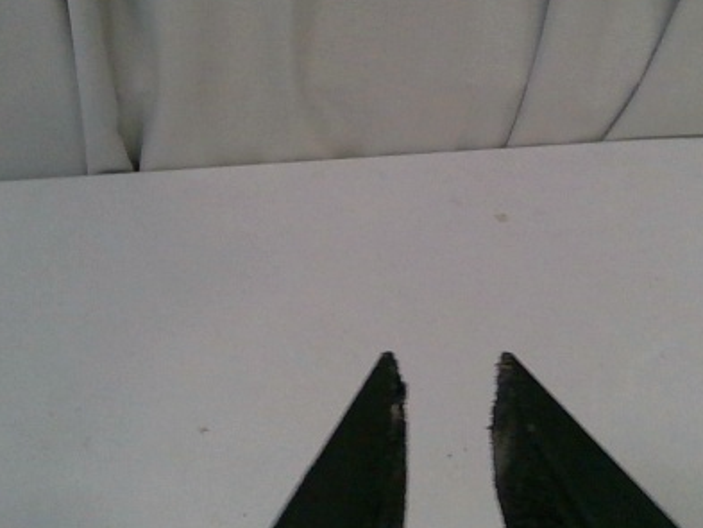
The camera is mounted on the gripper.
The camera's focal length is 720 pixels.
(1) The point at (294, 246) and the point at (564, 17): distance in centimeters?
Solution: 24.0cm or so.
(2) The point at (49, 305) and the point at (660, 475): distance in centimeters?
Solution: 33.5cm or so.
(3) The point at (582, 158) and the point at (201, 468): distance in centimeters?
Solution: 38.1cm or so.
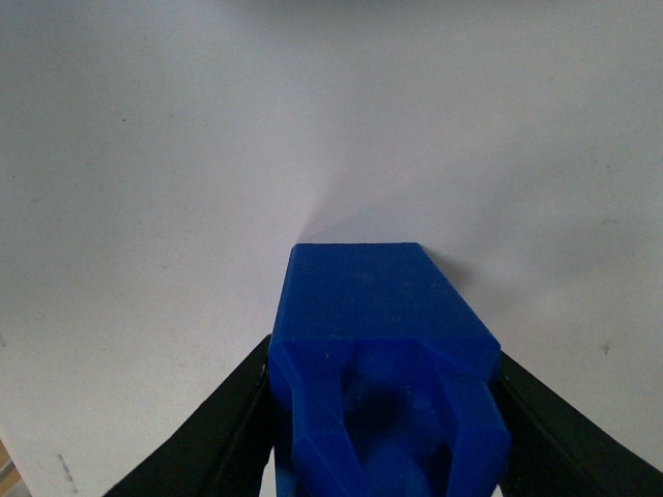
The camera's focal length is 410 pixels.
(4) The point at (294, 243) and the point at (411, 235): distance in centimeters?
Solution: 3.9cm or so.
(5) The point at (559, 451) and the point at (42, 249): distance in centimeters?
Solution: 15.1cm or so.
(6) The point at (457, 59) and the point at (121, 229): distance in centimeters?
Solution: 11.7cm or so.
